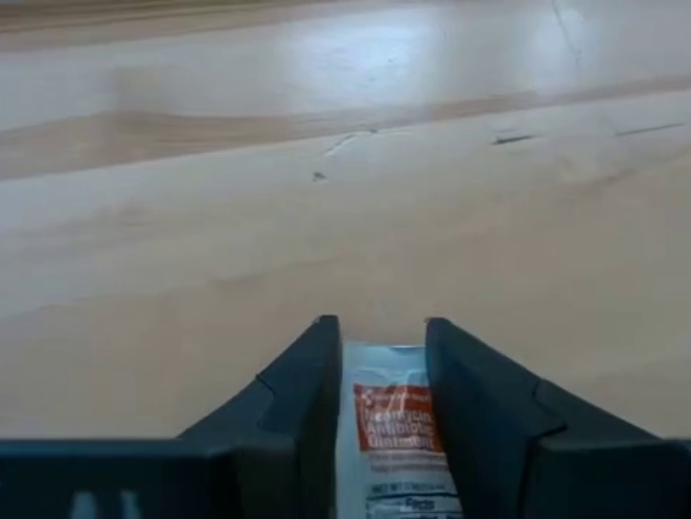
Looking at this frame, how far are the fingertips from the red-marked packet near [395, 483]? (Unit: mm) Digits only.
33
